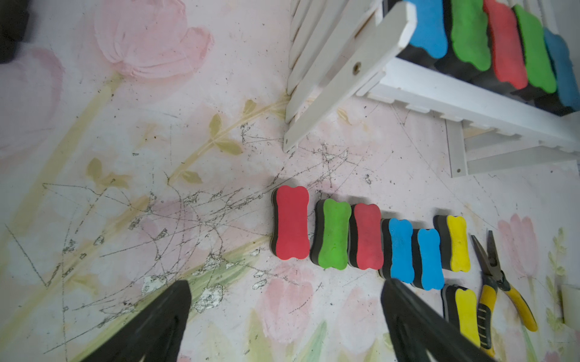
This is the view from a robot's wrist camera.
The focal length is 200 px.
The gripper's remaining advance to be level with the red-topped eraser at pixel (x=291, y=243) is ten centimetres.
